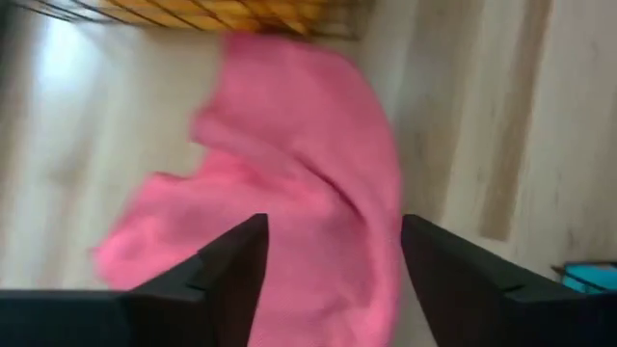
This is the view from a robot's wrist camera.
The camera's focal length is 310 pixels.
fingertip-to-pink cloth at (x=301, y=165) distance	11cm
